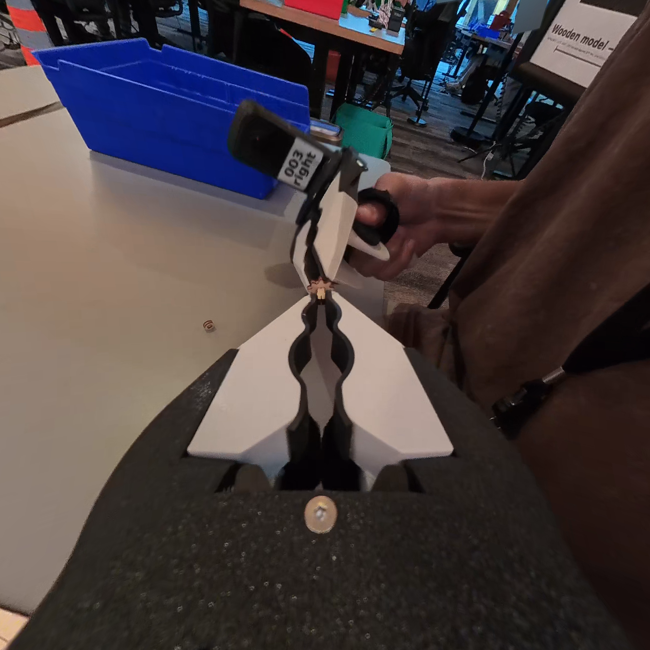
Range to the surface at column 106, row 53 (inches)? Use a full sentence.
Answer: Looking through the camera, the surface at column 106, row 53 is about 15.5 inches away.
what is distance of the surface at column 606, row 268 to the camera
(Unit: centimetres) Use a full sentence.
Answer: From the viewpoint of this photo, the surface at column 606, row 268 is 17.6 centimetres away.
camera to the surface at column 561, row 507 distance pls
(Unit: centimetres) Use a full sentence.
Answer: The camera is separated from the surface at column 561, row 507 by 16.8 centimetres.
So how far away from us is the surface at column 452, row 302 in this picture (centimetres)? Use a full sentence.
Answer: The surface at column 452, row 302 sits 33.3 centimetres from the camera.
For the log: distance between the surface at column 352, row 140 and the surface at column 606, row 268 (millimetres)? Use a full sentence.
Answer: The direct distance between the surface at column 352, row 140 and the surface at column 606, row 268 works out to 2346 millimetres.
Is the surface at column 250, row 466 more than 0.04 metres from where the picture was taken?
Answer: yes
